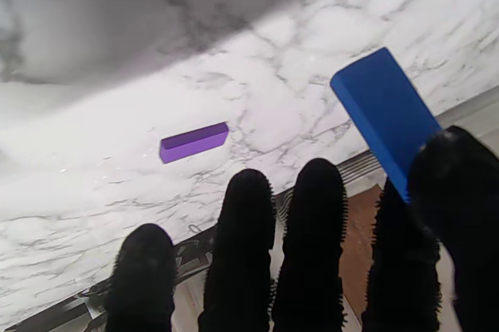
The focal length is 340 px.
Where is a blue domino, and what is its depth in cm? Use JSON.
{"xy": [385, 115], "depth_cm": 8.9}
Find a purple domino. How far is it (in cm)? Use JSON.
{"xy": [194, 142], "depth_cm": 20.6}
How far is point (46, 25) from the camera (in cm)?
9.6
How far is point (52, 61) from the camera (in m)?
0.11
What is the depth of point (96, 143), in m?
0.17
